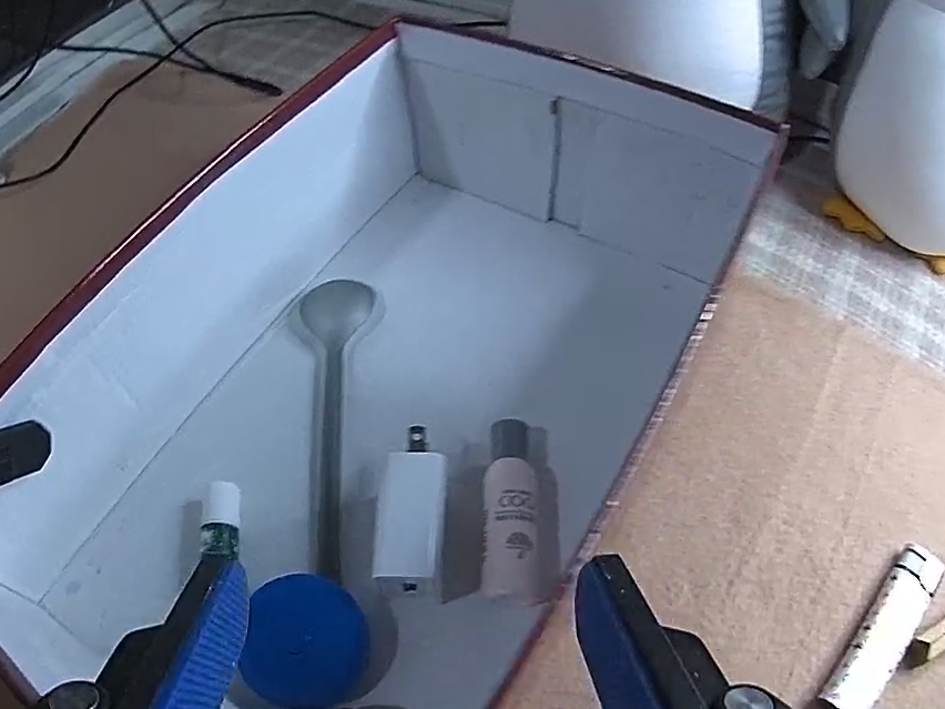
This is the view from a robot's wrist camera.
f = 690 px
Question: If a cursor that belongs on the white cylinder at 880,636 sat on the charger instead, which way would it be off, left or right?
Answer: Left.

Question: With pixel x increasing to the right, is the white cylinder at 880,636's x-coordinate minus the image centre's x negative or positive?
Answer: Positive.

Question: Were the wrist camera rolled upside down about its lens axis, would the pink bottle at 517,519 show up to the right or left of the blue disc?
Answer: Left.

